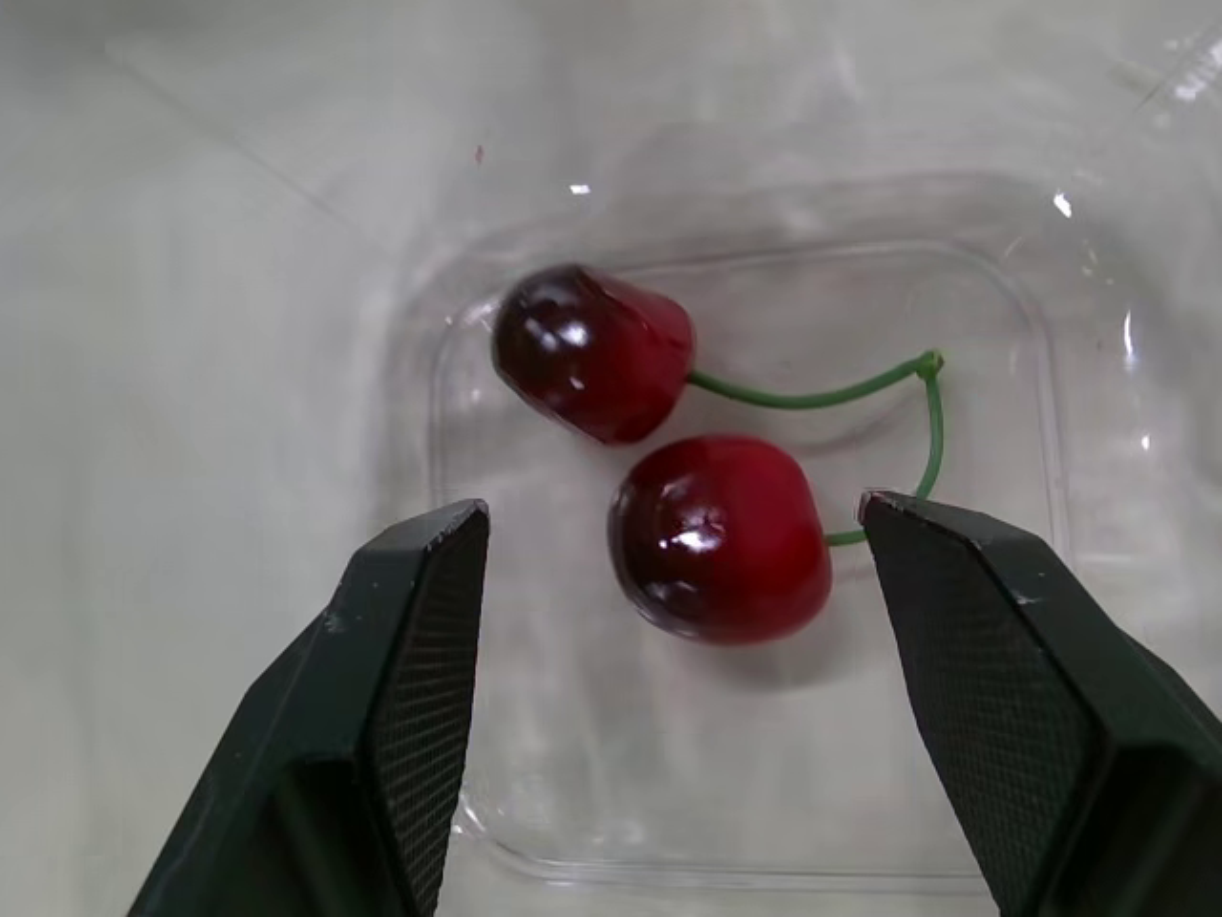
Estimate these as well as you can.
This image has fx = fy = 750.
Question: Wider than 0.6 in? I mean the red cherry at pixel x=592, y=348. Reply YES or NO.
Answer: YES

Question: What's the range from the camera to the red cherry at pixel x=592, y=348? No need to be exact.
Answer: 4 in.

